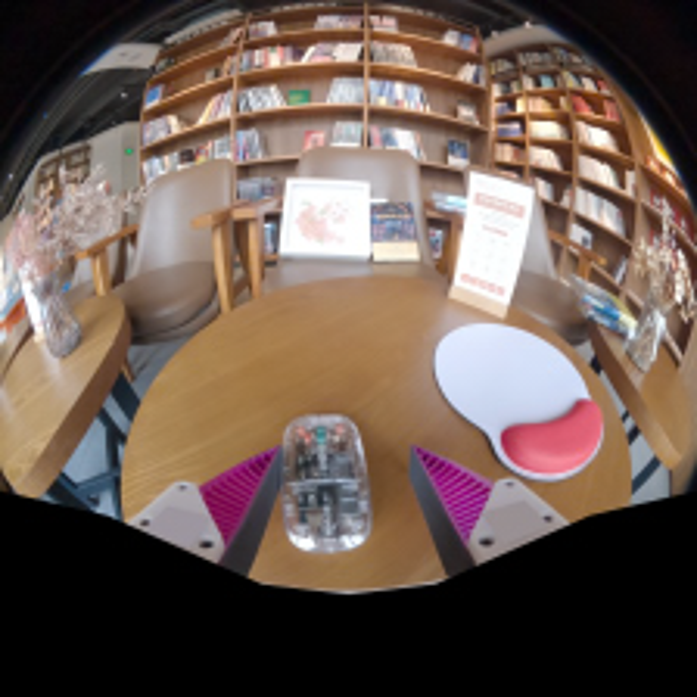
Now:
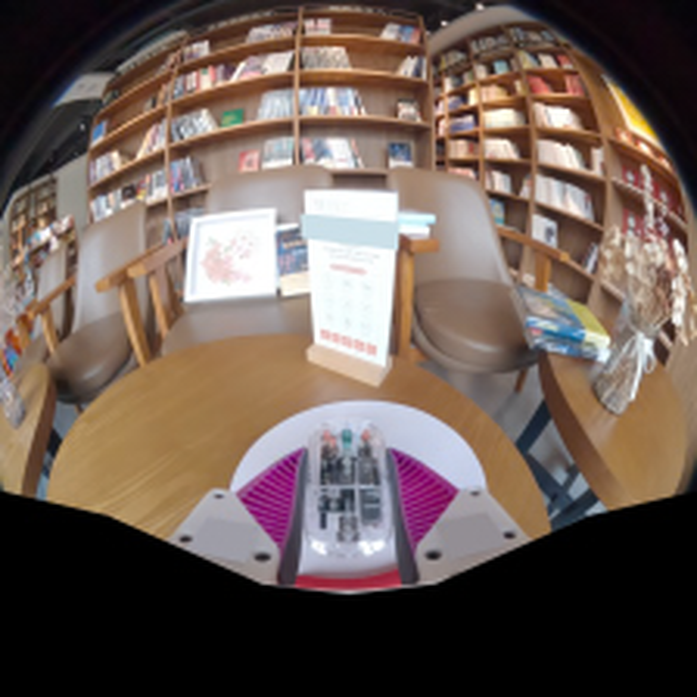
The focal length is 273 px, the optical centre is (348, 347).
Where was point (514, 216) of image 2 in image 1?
[555, 222]
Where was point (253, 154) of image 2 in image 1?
[319, 133]
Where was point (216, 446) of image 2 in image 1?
[402, 344]
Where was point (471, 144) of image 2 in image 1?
[517, 150]
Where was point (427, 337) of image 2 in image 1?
hidden
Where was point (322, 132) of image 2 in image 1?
[387, 122]
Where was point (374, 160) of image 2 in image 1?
[435, 154]
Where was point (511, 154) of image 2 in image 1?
[555, 164]
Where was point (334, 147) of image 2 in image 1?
[400, 138]
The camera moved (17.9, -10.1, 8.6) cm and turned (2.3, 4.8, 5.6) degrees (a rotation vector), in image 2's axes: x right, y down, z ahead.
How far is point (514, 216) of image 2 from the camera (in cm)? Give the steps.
Match in image 1: (555, 222)
Lens distortion: too large to triangulate
Estimated depth ≈ 218.4 cm
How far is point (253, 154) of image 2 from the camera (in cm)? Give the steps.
Match in image 1: (319, 133)
Lens distortion: too large to triangulate
Estimated depth ≈ 145.1 cm
